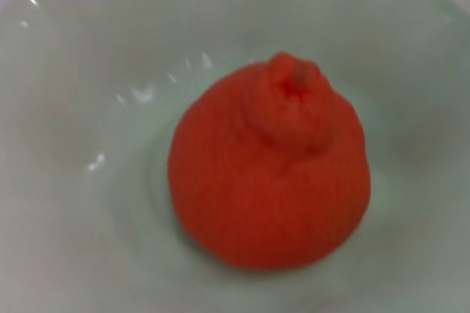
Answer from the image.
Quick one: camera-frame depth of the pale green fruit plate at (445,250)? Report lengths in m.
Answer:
Depth: 0.230 metres.
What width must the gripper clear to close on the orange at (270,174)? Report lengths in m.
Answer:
Around 0.084 metres, I'd say.
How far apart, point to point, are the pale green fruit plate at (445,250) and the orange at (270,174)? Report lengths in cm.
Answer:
About 7.7 centimetres apart.
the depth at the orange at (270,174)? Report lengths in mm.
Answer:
The depth is 214 millimetres.
